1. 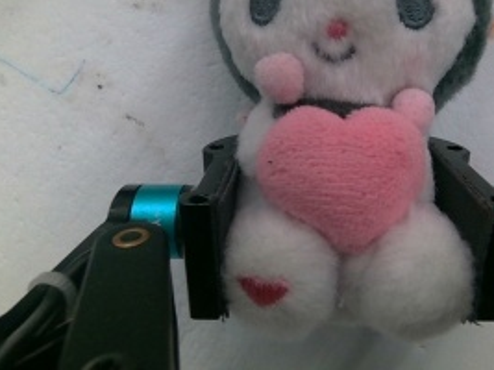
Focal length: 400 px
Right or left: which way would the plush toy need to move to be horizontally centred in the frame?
left
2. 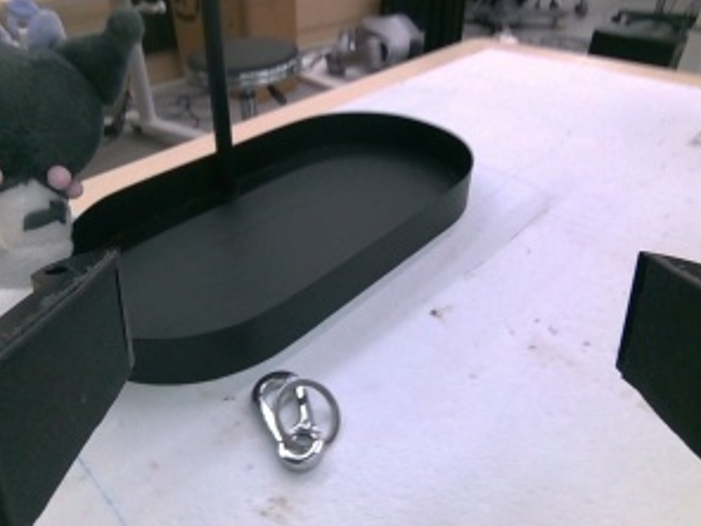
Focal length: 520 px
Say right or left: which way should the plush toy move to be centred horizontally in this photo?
right
